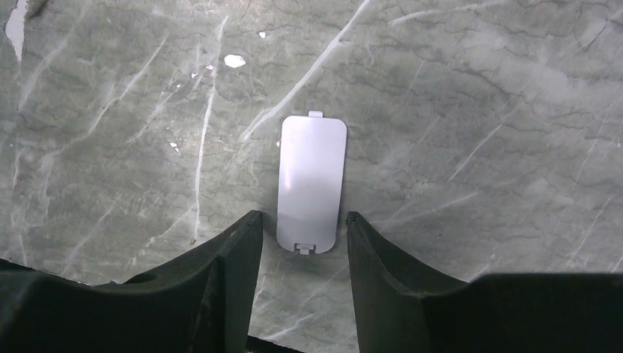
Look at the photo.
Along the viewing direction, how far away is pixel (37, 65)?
14 cm
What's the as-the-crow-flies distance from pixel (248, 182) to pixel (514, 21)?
13 cm
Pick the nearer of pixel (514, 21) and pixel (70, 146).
pixel (514, 21)
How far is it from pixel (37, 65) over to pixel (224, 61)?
8 cm
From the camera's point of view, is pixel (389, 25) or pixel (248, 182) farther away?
pixel (248, 182)
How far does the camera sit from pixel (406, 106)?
14 cm
